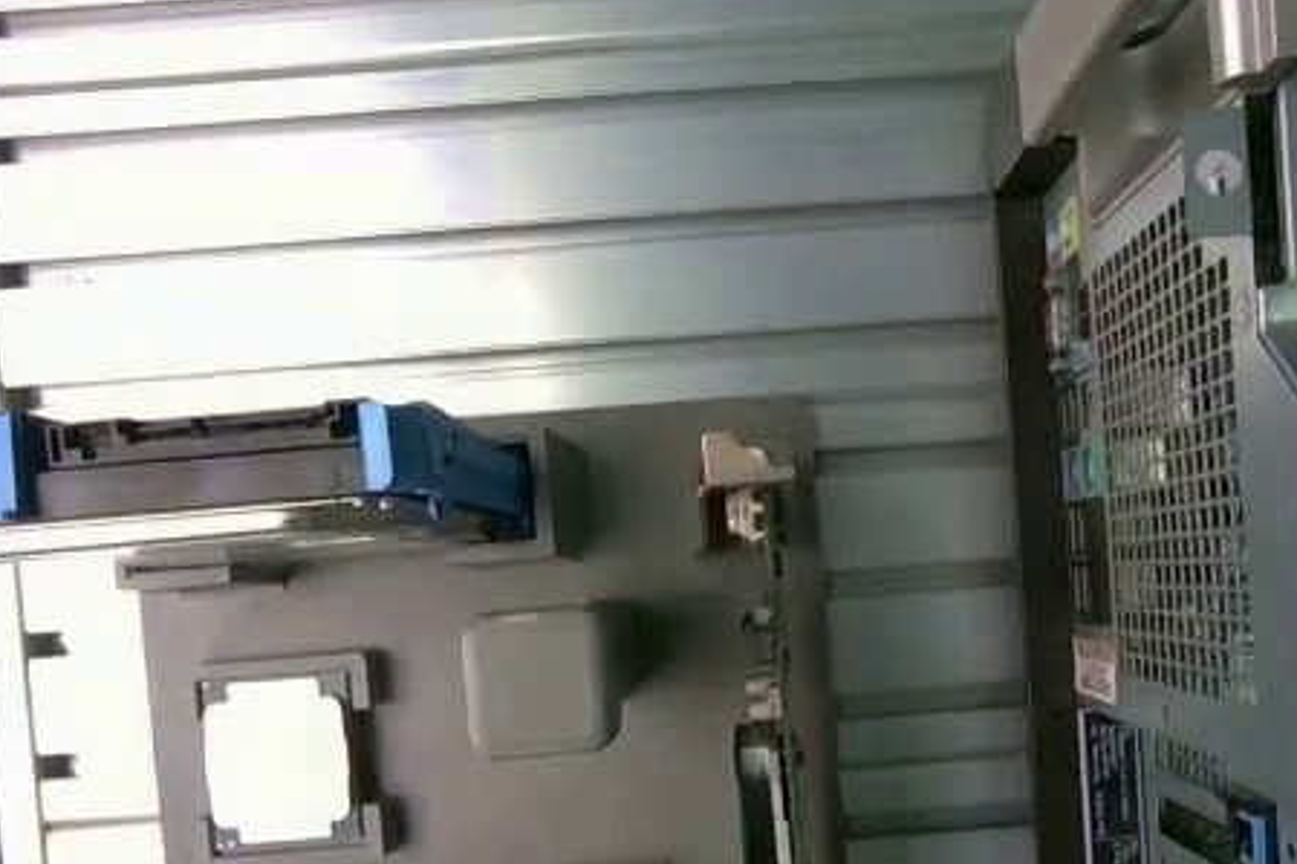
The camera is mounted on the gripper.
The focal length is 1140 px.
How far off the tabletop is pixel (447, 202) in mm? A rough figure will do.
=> Pixel (447, 202) is 0 mm above the tabletop.
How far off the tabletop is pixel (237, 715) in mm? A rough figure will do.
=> Measured up from the tabletop, pixel (237, 715) is at 23 mm.
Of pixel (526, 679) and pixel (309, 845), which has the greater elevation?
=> Of pixel (526, 679) and pixel (309, 845), pixel (526, 679) is higher.
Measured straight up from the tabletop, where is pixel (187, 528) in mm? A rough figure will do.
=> Measured up from the tabletop, pixel (187, 528) is at 153 mm.
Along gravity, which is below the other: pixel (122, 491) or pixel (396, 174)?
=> The one that's lower is pixel (396, 174).
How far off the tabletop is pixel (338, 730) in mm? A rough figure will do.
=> Measured up from the tabletop, pixel (338, 730) is at 22 mm.
